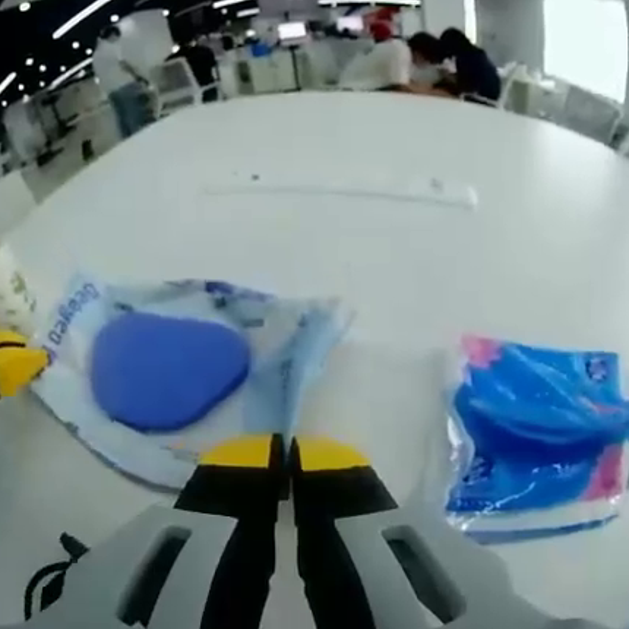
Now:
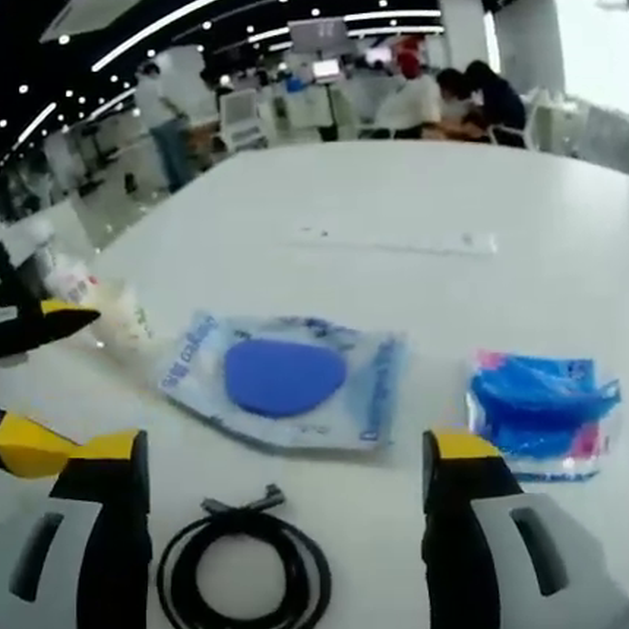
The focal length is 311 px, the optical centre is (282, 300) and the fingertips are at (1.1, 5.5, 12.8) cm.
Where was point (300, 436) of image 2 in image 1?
[172, 464]
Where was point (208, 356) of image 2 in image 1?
[79, 337]
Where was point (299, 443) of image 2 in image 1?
[169, 476]
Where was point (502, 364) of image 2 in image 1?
[496, 358]
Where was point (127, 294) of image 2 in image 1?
[2, 257]
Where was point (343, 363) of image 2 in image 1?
[246, 349]
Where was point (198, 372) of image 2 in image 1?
[69, 359]
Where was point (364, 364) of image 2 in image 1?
[276, 352]
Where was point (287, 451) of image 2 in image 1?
[160, 484]
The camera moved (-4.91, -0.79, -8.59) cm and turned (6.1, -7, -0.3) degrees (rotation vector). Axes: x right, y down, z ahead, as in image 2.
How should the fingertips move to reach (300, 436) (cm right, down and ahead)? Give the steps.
Match in image 1: (172, 464)
Lens distortion: too large to triangulate
Depth ≈ 20.4 cm
Right of the camera ≈ 1.3 cm
Down from the camera ≈ 9.6 cm
From the fingertips = (right, down, depth) - fingertips = (1.3, 9.6, 20.4) - (1.1, 5.5, 12.8) = (0.2, 4.1, 7.6) cm
If I closed now, would that point be between the fingertips? no
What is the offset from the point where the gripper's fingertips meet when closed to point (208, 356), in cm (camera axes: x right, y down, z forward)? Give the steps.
Match in image 1: (79, 337)
Lens distortion: too large to triangulate
Depth ≈ 28.6 cm
Right of the camera ≈ -7.1 cm
Down from the camera ≈ 5.3 cm
From the fingertips = (right, down, depth) - fingertips = (-7.1, 5.3, 28.6) - (1.1, 5.5, 12.8) = (-8.2, -0.2, 15.8) cm
If I closed now, would that point be between the fingertips? no
